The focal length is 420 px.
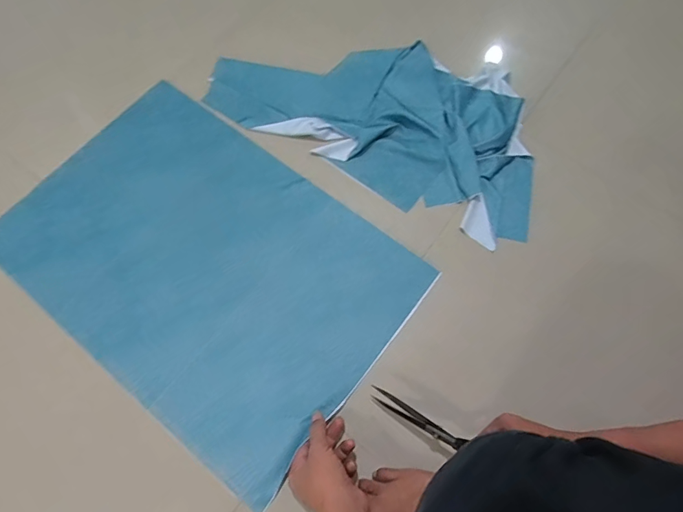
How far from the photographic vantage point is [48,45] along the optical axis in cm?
145.7

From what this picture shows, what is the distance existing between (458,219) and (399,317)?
0.20 metres

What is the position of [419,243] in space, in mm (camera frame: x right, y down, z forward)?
(128, -21, 686)

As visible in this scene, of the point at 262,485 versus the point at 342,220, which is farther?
the point at 342,220

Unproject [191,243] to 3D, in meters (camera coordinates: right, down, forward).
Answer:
(-0.242, -0.020, 0.674)

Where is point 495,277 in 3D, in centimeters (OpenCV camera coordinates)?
(23.9, 3.3, 64.8)

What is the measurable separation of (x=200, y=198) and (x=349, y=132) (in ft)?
0.93

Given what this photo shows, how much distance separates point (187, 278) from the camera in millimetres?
665

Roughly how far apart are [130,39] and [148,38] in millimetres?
64

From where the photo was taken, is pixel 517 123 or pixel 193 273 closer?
pixel 193 273

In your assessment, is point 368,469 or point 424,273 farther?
point 424,273

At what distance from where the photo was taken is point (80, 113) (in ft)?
5.09

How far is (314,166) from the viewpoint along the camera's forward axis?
0.74m

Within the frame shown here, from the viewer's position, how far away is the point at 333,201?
710 mm

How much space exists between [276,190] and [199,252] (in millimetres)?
161

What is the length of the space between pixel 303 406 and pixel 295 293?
6.80 inches

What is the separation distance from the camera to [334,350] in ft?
2.12

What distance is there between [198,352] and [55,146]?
4.385ft

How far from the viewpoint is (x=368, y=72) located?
2.598ft

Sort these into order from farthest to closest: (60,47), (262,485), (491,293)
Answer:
(60,47)
(491,293)
(262,485)

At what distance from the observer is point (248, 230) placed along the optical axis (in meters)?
0.69

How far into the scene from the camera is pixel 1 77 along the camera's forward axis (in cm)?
141.0

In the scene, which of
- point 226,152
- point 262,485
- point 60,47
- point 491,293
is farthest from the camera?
point 60,47
